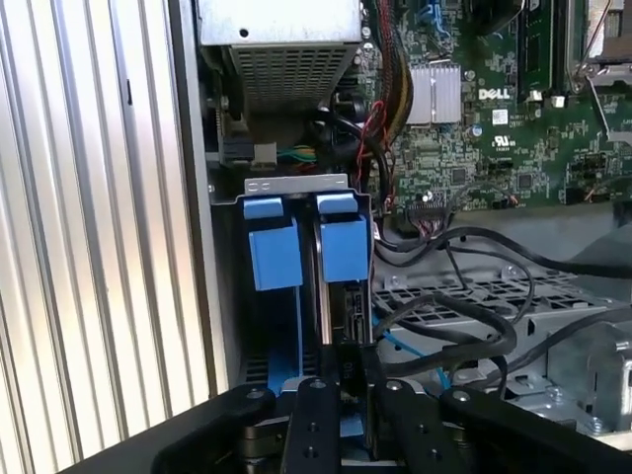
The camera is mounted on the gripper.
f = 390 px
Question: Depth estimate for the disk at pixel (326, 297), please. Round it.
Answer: 18 centimeters

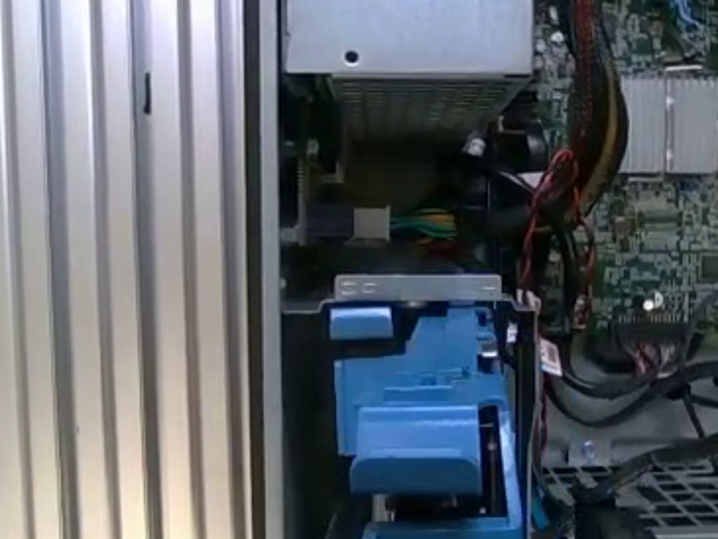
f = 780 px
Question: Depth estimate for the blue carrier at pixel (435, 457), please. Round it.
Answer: 13 centimeters

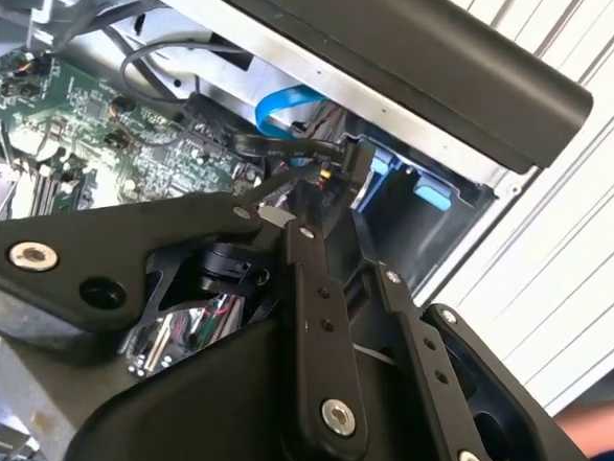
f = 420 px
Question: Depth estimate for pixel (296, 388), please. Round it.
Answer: 7 centimeters

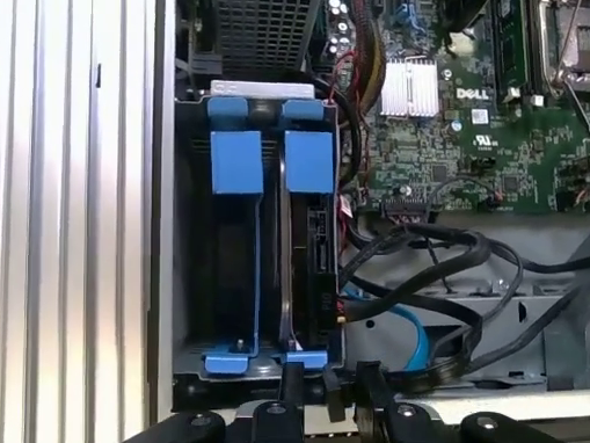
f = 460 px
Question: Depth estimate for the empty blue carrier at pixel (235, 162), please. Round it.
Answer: 19 centimeters

